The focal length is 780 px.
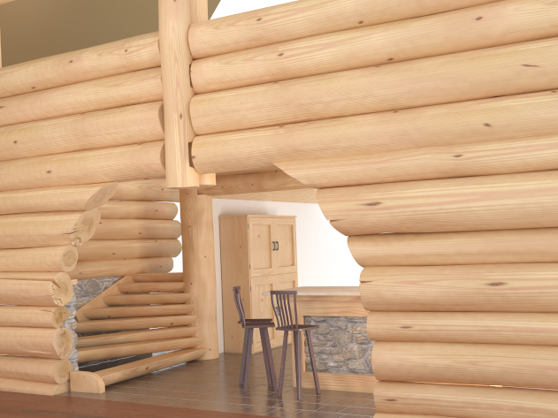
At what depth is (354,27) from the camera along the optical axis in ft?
27.3

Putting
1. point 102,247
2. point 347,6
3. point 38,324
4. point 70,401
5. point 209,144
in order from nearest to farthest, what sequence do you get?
point 347,6 < point 209,144 < point 70,401 < point 38,324 < point 102,247

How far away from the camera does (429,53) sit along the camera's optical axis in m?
7.93

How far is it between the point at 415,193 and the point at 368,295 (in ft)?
3.69

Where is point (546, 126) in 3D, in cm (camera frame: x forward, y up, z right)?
(726, 72, 237)

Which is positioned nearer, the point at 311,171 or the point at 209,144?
the point at 311,171

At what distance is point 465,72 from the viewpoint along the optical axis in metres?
7.58

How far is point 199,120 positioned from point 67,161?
6.82 ft

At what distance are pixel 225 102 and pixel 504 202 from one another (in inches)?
128

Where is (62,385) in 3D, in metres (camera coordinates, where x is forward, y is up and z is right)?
(10.20, -2.37, -2.90)

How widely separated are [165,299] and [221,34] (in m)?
5.46

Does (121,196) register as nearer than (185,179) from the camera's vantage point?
No

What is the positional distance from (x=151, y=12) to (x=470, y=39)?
8.59 m

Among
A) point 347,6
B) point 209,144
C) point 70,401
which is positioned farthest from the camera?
point 70,401

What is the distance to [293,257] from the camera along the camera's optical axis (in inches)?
589

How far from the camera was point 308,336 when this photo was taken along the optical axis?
31.8 ft

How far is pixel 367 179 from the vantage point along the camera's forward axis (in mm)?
8118

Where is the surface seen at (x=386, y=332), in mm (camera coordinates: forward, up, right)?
(7894, -1240, 1066)

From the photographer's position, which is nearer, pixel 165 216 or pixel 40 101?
pixel 40 101

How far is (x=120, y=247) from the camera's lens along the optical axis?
520 inches

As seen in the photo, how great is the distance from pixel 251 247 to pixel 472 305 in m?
6.47

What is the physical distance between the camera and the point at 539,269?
726 cm

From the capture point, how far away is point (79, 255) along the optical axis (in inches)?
485
